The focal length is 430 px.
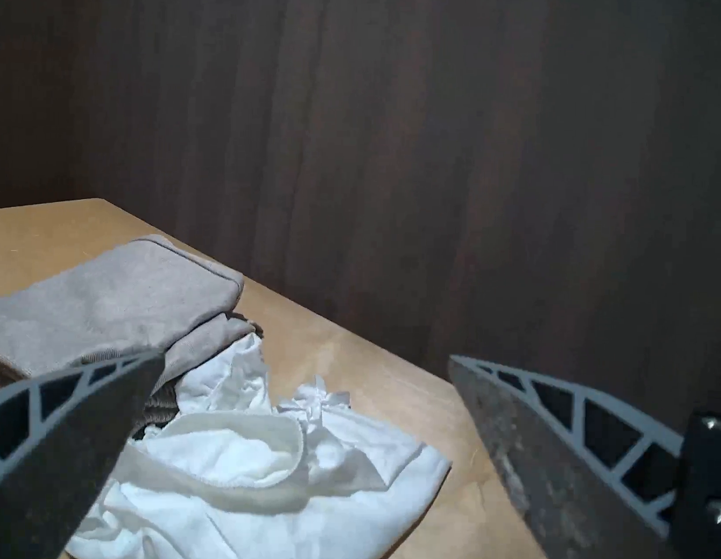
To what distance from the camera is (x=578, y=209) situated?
820mm

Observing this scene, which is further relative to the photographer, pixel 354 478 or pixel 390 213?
pixel 390 213

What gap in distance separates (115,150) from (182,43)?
2.225 feet

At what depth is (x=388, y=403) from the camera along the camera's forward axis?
1.367 ft

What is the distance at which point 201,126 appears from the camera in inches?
54.79

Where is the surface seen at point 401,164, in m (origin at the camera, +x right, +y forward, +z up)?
(0.102, 1.009, 0.269)

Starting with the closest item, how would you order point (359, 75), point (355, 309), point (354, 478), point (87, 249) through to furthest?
point (354, 478), point (87, 249), point (359, 75), point (355, 309)

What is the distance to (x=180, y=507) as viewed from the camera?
0.720 feet

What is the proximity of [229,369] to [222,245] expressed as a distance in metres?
1.207

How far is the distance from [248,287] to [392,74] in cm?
67.1

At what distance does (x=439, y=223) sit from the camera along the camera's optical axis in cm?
99.0

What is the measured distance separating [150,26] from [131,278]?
5.120 feet

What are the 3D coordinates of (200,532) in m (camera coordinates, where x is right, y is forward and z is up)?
(-0.081, 0.211, -0.133)

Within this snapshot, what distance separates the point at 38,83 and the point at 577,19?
94.25 inches

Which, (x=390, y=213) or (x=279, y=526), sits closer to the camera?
(x=279, y=526)

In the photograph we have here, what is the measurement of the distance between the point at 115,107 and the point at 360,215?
1376mm

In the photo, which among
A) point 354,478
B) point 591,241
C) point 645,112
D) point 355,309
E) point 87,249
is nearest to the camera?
point 354,478

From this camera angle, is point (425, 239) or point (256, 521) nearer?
point (256, 521)

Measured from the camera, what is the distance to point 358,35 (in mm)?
993

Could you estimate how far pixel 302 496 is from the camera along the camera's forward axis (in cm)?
25.8

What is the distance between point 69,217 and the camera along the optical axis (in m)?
0.684

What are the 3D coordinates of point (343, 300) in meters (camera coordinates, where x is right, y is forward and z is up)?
(-0.043, 1.198, -0.062)

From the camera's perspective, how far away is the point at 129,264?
405 mm
